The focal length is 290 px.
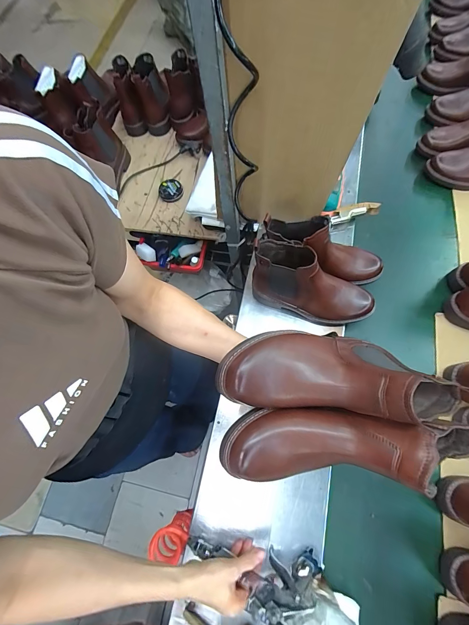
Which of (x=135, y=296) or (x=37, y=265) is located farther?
(x=135, y=296)

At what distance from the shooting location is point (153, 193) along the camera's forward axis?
887 mm

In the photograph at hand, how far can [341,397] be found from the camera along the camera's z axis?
35.6 centimetres

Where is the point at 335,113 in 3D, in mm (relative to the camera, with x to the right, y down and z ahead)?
(157, -309, 452)

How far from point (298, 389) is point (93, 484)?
131.0 cm

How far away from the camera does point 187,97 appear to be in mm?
932

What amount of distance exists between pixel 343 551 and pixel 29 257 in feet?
2.111

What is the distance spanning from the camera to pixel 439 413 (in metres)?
0.359

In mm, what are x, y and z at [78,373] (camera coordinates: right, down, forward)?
(-142, 56, 265)

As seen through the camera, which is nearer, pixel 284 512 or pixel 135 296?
pixel 135 296

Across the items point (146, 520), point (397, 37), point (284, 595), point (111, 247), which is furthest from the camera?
point (146, 520)

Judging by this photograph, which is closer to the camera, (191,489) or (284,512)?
(284,512)

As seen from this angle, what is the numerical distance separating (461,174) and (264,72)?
2.168 feet

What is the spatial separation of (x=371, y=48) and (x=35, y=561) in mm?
734

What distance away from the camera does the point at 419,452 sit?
0.302 m

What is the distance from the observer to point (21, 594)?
305 mm

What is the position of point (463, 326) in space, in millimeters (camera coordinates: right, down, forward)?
(498, 31, 632)

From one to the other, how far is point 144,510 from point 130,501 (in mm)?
75

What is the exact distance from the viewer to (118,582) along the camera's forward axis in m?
0.362

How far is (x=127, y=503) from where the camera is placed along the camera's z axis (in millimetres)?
1233

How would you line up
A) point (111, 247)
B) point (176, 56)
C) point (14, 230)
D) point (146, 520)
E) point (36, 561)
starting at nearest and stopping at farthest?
1. point (14, 230)
2. point (111, 247)
3. point (36, 561)
4. point (176, 56)
5. point (146, 520)

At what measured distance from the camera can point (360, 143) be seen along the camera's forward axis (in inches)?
33.40

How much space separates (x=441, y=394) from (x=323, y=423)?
0.159 m
